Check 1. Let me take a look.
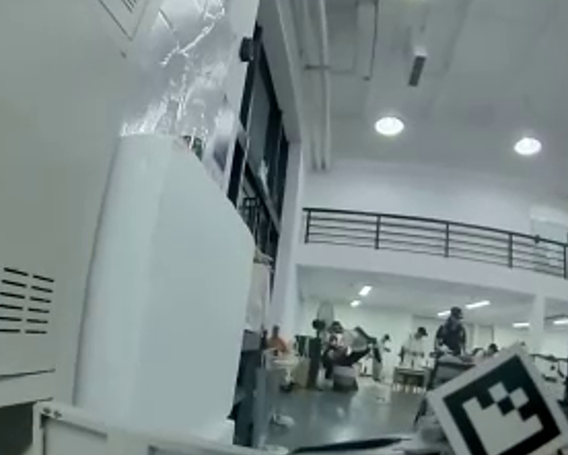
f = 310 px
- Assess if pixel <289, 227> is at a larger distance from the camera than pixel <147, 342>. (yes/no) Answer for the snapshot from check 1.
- Yes
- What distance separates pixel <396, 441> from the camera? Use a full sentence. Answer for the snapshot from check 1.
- Looking through the camera, pixel <396, 441> is about 18.3 cm away.
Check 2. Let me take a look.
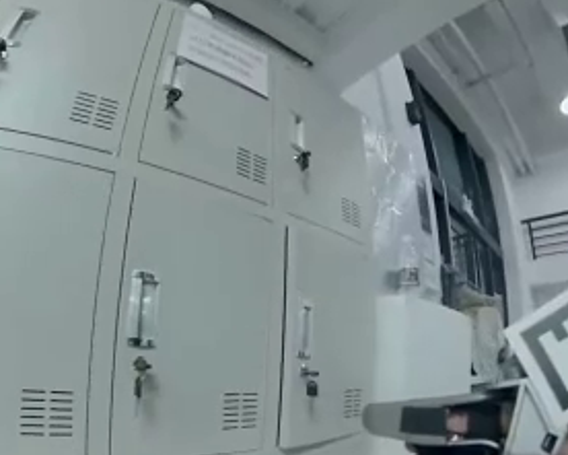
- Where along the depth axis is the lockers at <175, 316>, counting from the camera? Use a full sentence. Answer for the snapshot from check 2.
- Seen from the camera, the lockers at <175, 316> lies at a depth of 42.0 cm.
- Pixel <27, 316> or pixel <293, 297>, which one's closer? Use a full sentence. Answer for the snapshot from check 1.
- Between pixel <293, 297> and pixel <27, 316>, the lens is nearest to pixel <27, 316>.
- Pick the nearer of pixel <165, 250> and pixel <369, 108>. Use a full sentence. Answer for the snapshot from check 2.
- Of pixel <165, 250> and pixel <369, 108>, nearest the camera position is pixel <165, 250>.
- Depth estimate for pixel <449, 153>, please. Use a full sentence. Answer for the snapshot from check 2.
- Measured from the camera, pixel <449, 153> is 448.2 cm away.
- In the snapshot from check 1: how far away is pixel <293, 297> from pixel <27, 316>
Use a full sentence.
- The estimated distance from pixel <293, 297> to pixel <27, 316> is 547.5 cm.
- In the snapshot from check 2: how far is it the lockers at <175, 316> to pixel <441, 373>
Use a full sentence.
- From the lockers at <175, 316> to pixel <441, 373> it is 77.1 cm.
